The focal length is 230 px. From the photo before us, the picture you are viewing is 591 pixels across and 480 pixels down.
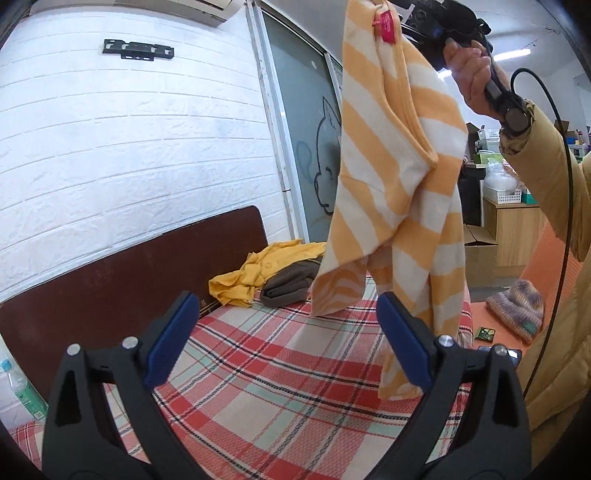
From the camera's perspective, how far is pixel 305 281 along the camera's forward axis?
0.605 metres

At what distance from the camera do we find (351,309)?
50.0cm

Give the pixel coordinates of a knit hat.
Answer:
[517,306]

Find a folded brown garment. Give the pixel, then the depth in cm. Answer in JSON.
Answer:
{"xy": [288, 284], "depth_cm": 59.4}

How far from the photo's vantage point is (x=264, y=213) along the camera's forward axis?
33.90 inches

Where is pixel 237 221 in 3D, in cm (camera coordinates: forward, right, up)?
(69.9, -15.3, 4.0)

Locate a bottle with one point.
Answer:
[22, 391]

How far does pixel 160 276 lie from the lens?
480 millimetres

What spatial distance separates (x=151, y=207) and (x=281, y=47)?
1185 mm

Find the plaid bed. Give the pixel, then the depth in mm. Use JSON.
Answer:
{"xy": [280, 373], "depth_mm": 348}

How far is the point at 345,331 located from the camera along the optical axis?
17.03 inches

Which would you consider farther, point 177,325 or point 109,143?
point 109,143

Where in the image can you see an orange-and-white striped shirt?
(399, 177)

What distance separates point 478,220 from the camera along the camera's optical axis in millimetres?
1355

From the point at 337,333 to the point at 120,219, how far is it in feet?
1.713

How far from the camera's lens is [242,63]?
2.395ft

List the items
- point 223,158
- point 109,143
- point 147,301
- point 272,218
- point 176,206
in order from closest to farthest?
point 109,143, point 147,301, point 176,206, point 223,158, point 272,218

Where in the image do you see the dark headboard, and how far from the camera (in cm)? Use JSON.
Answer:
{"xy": [110, 273], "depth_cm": 37.2}

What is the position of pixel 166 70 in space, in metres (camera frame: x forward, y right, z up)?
(0.444, -0.336, 0.456)

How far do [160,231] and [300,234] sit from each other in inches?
26.01

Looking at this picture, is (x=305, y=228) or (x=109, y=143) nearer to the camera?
(x=109, y=143)

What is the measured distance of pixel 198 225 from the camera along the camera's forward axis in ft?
1.906

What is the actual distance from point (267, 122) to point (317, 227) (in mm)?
593
